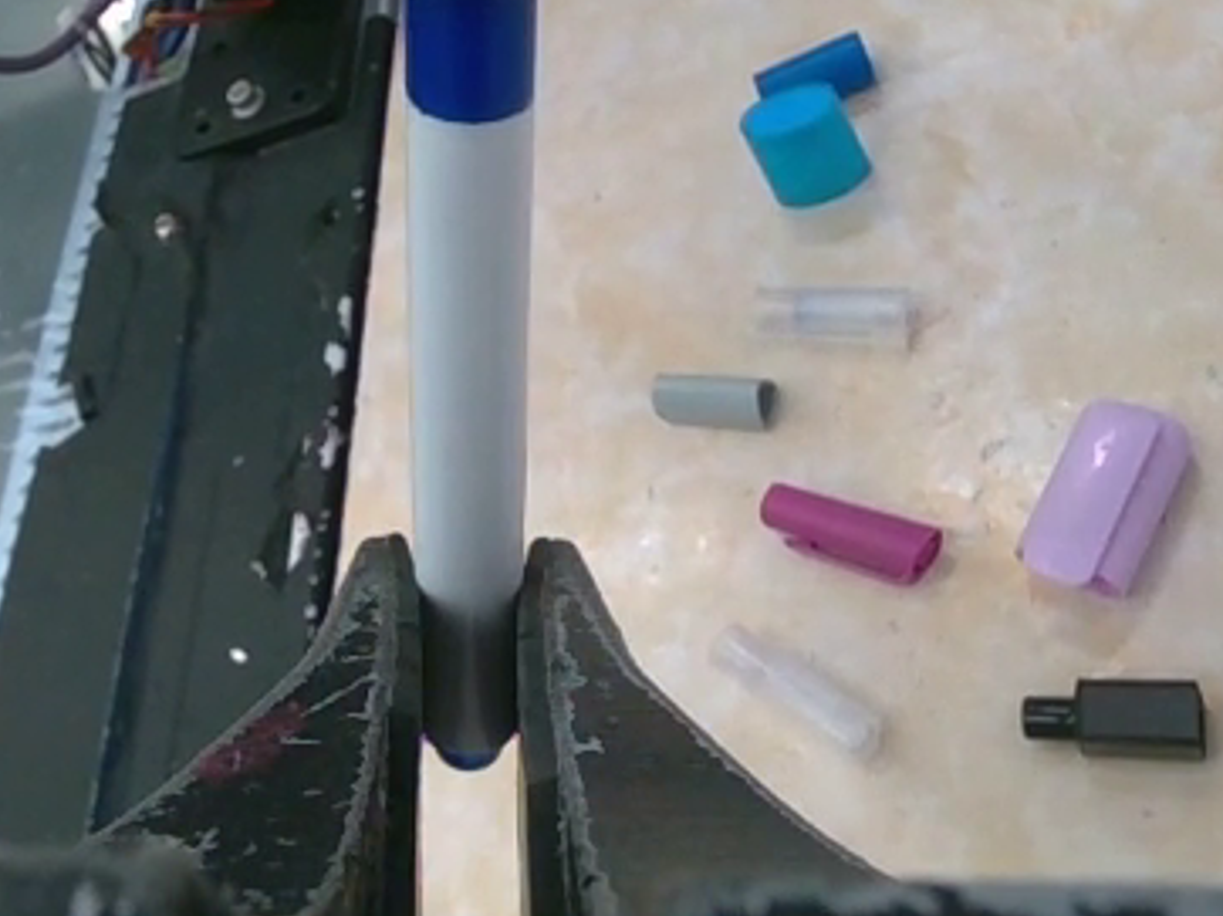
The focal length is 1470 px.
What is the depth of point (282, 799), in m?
0.08
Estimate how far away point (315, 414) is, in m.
0.44
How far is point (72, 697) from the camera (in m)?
0.42
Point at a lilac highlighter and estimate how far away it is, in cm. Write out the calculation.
Pixel: (1126, 458)
Edges: (1066, 582), (1148, 411)
Apparent size = sqrt((1148 - 1066)^2 + (582 - 411)^2) = 190 px
Real size ≈ 4.0 cm
Distance = focal length * real size / apparent size = 1470 * 4.0 / 190 = 30.9 cm
